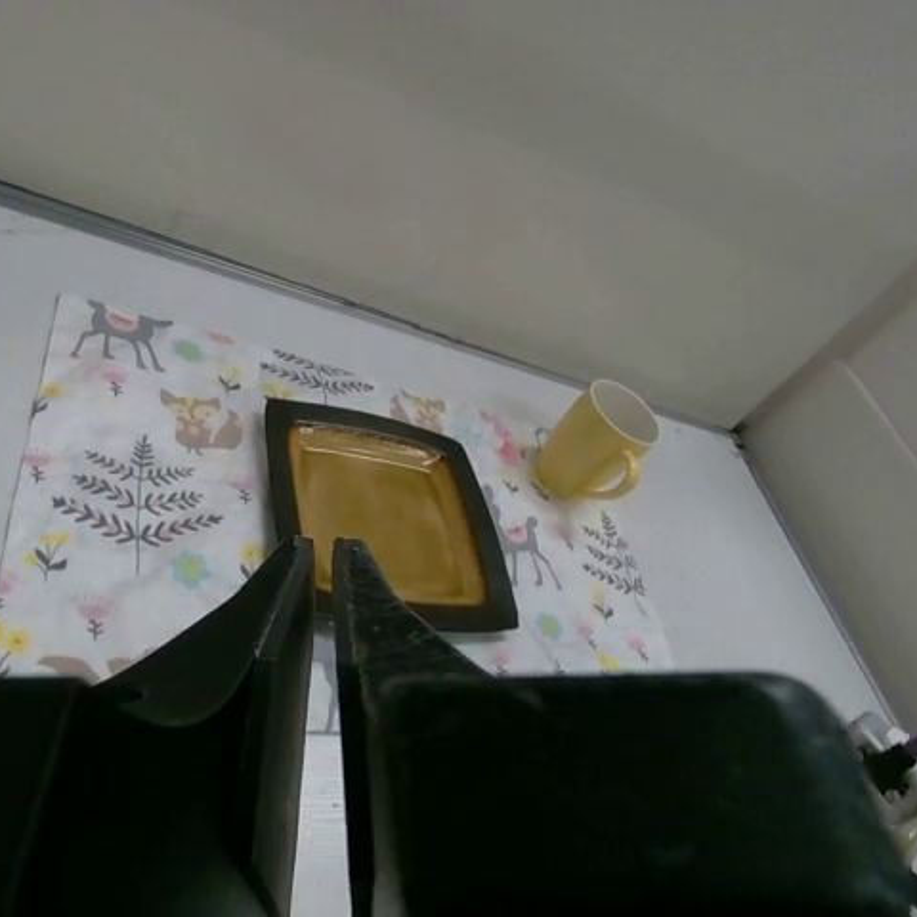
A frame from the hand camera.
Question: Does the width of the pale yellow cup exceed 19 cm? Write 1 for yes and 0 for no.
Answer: 0

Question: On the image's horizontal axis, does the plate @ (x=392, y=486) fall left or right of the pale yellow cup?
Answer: left

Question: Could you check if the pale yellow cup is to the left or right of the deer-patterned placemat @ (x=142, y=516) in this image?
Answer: right

